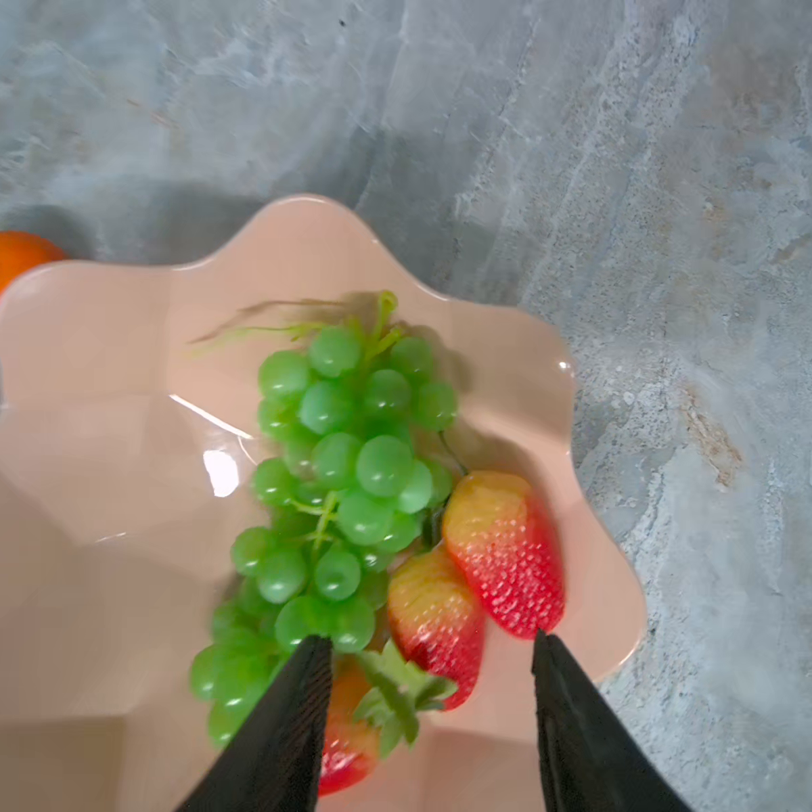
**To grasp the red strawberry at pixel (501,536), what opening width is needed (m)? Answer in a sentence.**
The red strawberry at pixel (501,536) is approximately 0.037 m in width.

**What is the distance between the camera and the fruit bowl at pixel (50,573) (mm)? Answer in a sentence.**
Relative to the camera, the fruit bowl at pixel (50,573) sits at a depth of 178 mm.

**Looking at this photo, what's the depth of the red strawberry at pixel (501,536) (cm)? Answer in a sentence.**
From the lens, the red strawberry at pixel (501,536) is about 16.6 cm away.

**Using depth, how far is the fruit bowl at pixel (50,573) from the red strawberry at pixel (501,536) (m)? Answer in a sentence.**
distance from the fruit bowl at pixel (50,573) to the red strawberry at pixel (501,536) is roughly 0.175 m

